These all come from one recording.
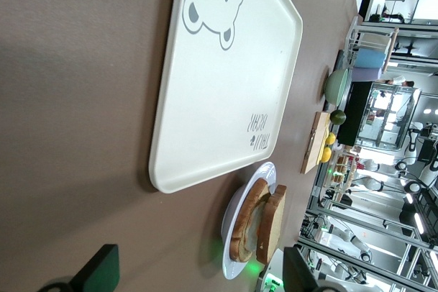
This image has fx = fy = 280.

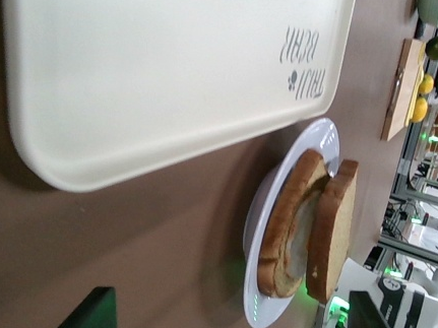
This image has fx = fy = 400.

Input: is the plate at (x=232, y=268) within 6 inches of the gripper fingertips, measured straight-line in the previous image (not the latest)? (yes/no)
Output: no
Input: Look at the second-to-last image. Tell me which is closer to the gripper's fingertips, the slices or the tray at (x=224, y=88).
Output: the tray
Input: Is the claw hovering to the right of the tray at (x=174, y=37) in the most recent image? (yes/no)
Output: yes
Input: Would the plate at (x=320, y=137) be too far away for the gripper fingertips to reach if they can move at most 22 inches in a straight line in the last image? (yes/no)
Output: no
